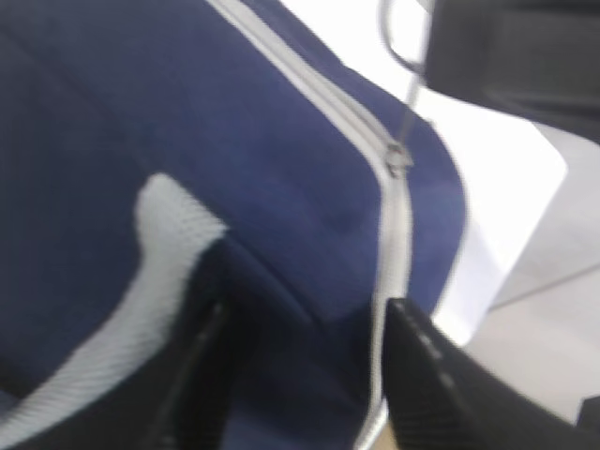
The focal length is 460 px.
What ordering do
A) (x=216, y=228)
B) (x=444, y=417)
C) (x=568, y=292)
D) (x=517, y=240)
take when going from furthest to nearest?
(x=568, y=292) → (x=517, y=240) → (x=216, y=228) → (x=444, y=417)

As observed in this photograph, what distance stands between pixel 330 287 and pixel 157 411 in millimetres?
53

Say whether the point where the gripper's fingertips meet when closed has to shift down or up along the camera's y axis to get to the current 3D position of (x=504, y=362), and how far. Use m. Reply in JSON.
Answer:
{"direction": "down", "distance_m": 0.333}

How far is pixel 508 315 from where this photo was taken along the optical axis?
39.45 inches

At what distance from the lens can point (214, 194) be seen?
0.113 meters

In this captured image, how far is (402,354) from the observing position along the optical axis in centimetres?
9.9

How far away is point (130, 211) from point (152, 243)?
1.2cm

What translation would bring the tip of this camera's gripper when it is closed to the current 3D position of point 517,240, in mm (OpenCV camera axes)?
(245, 3, 408)

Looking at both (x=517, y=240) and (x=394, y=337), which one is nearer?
(x=394, y=337)

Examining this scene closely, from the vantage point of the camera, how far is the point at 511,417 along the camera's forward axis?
0.068 m

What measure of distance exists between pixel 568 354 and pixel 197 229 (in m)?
1.119

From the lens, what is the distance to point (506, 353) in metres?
1.088

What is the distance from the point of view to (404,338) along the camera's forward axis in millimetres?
98

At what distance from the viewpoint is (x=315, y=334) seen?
11.0 centimetres

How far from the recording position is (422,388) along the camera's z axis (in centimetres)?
8.7

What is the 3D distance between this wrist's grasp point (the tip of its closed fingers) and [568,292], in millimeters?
944

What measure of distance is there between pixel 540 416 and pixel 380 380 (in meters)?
0.054

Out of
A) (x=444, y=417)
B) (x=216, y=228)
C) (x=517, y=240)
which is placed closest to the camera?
(x=444, y=417)

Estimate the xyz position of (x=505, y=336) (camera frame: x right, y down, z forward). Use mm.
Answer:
(463, 285, 1049)

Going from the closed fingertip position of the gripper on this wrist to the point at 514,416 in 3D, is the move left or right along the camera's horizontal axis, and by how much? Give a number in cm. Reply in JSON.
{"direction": "right", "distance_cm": 2.9}

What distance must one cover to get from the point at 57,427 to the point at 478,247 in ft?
1.575

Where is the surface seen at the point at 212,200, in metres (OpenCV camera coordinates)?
(-0.021, -0.002, 0.112)

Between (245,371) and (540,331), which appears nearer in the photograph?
(245,371)

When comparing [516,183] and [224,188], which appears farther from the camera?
[516,183]

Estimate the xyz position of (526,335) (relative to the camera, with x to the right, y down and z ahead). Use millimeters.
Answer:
(495, 275, 1019)

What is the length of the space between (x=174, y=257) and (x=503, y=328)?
3.538 ft

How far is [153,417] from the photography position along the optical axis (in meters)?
0.068
